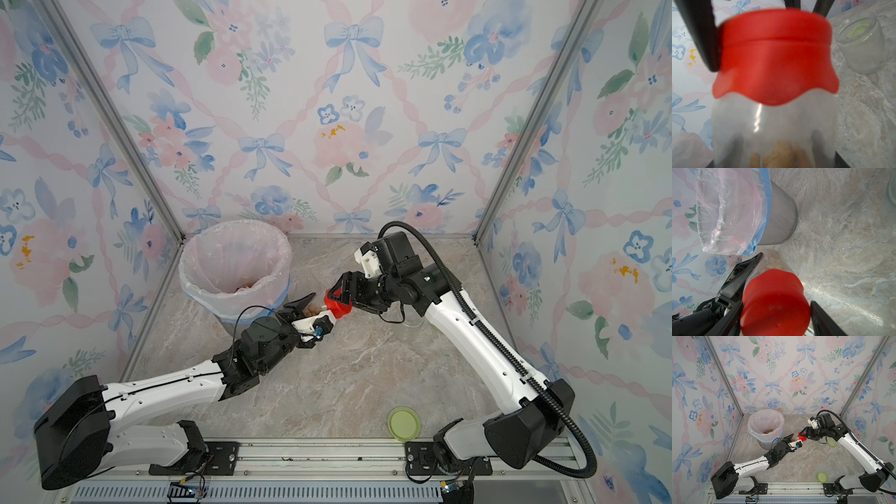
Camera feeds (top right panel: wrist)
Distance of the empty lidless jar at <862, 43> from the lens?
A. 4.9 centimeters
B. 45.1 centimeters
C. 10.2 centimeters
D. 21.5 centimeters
D
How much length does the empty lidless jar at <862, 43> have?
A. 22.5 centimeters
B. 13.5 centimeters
B
